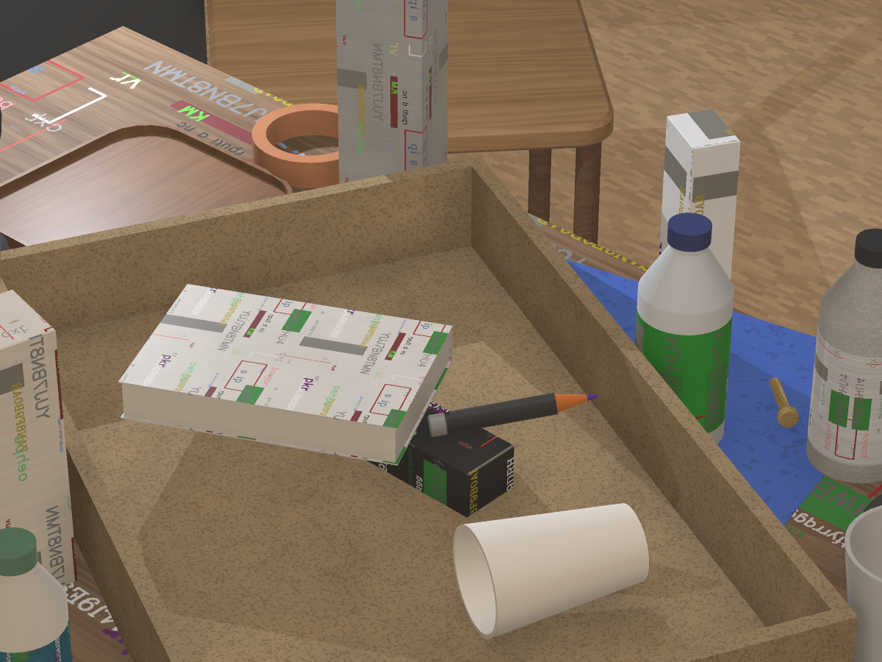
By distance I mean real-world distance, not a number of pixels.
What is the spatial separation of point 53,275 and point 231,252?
13.8cm

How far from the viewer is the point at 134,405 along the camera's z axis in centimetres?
190.4

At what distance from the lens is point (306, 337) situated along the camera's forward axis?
194.6 cm

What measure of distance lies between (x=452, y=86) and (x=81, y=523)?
1.353 metres

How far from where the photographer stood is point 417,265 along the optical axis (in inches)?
84.73

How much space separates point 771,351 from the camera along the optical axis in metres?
2.059

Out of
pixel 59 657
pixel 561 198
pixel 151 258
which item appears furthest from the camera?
pixel 561 198

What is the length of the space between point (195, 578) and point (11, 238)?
450mm

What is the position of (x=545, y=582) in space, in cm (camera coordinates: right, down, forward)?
(6.5, 15.8, 174.7)

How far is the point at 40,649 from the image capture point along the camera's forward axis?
64.65 inches

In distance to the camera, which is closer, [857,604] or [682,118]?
[857,604]

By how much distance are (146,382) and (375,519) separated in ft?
0.597

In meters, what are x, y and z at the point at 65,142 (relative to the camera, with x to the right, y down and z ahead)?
(-0.314, -0.157, 2.317)

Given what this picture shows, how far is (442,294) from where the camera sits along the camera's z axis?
83.35 inches

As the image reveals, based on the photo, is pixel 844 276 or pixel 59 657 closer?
pixel 59 657

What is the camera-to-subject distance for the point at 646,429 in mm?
1912

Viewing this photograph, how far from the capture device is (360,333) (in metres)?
1.951
